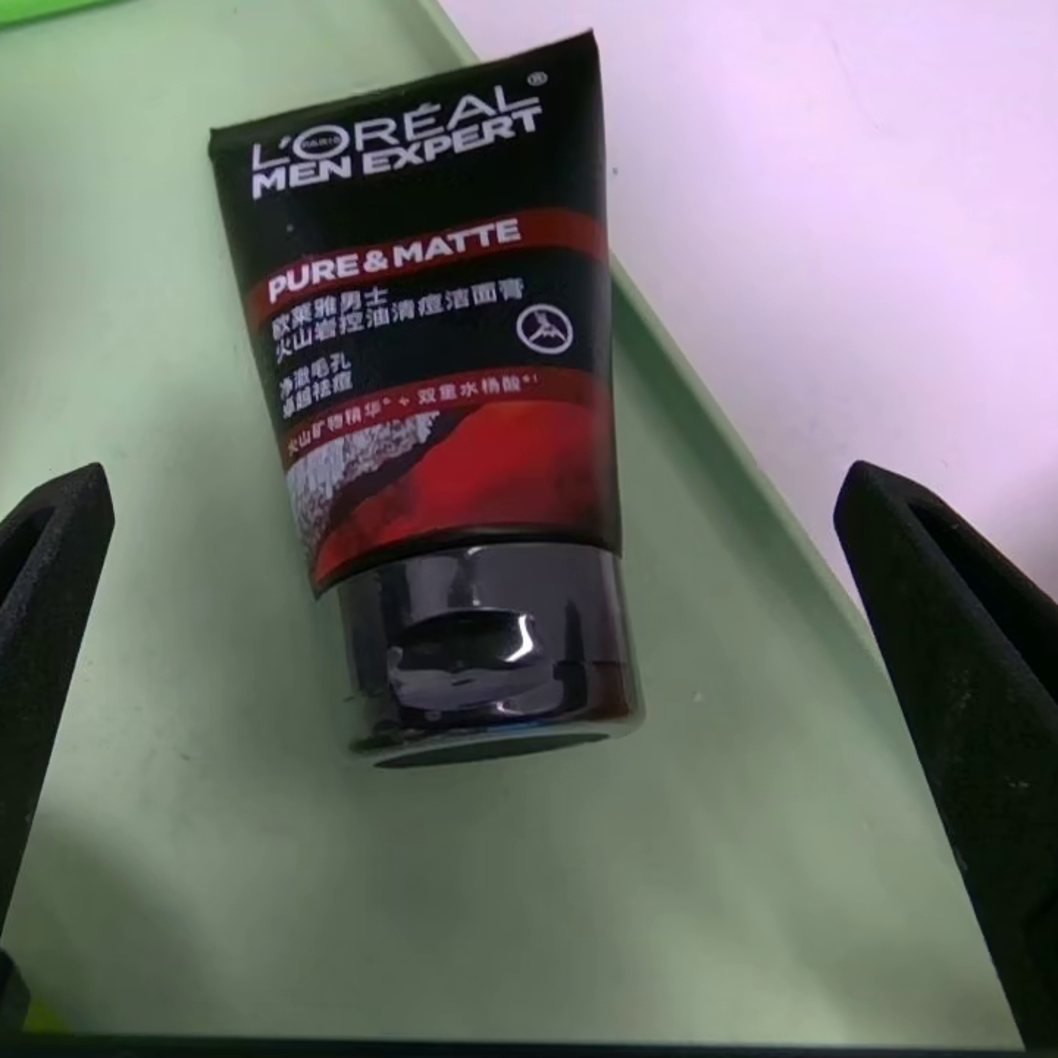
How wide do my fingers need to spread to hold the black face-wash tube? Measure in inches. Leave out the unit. 2.1
